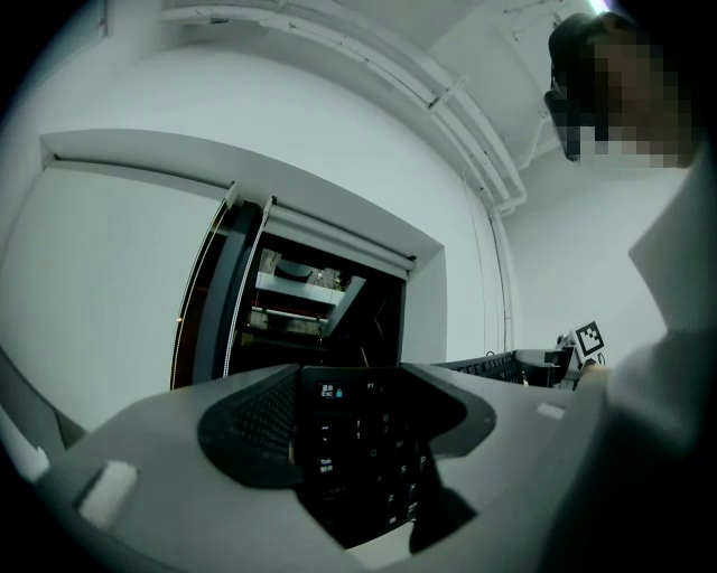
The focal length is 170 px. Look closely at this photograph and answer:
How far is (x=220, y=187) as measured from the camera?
45.3 cm

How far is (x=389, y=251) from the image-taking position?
2.565ft

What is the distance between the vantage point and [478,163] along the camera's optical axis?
1117 millimetres

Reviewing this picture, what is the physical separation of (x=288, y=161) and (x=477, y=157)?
60.54 inches

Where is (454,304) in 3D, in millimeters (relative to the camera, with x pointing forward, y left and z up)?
(678, -436, -94)

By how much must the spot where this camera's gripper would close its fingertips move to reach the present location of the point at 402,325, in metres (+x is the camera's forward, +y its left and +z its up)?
(0.701, -0.229, -0.154)

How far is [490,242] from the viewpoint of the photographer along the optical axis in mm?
1287

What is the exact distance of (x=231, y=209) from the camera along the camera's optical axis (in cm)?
50.3

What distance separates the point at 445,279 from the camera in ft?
2.227

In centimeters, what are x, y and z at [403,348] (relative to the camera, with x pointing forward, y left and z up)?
(77.3, -23.7, -31.7)

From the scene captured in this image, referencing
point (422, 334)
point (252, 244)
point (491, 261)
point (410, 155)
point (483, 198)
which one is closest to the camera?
point (252, 244)

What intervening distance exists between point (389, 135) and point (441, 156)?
76.2 cm

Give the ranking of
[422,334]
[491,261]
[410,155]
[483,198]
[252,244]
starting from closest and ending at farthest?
[252,244] < [422,334] < [410,155] < [491,261] < [483,198]

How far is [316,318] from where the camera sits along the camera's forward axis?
5.697ft

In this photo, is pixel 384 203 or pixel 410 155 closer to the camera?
pixel 384 203

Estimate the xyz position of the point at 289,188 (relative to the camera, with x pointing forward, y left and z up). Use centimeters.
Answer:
(48.7, 21.2, 31.0)

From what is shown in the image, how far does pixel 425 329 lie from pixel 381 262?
365mm

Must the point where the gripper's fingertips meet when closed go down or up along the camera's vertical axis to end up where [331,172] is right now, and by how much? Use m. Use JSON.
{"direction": "up", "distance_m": 0.399}

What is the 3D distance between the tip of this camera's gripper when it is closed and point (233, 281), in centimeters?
56.9

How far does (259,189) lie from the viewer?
0.487m

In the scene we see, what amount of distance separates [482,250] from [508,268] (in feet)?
1.697

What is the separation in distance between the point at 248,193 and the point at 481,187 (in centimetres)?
200.2

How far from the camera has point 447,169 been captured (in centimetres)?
111.1

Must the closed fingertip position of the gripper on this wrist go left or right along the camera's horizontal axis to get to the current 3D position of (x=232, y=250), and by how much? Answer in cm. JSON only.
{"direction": "left", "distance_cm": 41.6}

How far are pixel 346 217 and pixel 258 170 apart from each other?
342 millimetres

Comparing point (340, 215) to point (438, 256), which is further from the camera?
point (438, 256)

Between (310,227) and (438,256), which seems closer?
(310,227)
